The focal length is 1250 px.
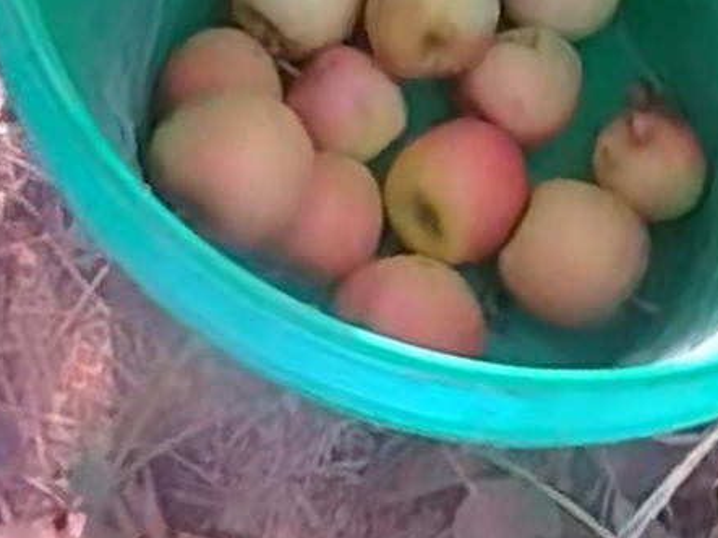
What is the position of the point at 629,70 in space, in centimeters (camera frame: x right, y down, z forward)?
(12.0, -8.8, 54.4)

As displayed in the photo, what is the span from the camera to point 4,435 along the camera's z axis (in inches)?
20.02

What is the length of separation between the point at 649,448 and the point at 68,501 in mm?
225

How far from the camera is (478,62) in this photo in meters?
0.485

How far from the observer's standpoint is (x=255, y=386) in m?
0.521

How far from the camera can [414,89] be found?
19.58 inches

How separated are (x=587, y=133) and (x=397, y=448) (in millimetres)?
155

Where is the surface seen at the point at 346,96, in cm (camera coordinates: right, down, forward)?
(-0.5, -6.8, 49.0)

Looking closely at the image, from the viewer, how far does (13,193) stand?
0.539 metres

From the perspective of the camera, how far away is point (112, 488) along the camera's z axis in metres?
0.509

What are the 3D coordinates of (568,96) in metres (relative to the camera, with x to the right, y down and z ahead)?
(0.084, -0.069, 0.492)

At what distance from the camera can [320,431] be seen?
1.699 feet

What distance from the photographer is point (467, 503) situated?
1.608 ft

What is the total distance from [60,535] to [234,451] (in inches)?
2.84

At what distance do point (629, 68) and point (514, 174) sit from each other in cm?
9.8

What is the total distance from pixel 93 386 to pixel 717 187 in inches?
10.26

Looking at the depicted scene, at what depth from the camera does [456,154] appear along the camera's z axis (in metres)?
0.483
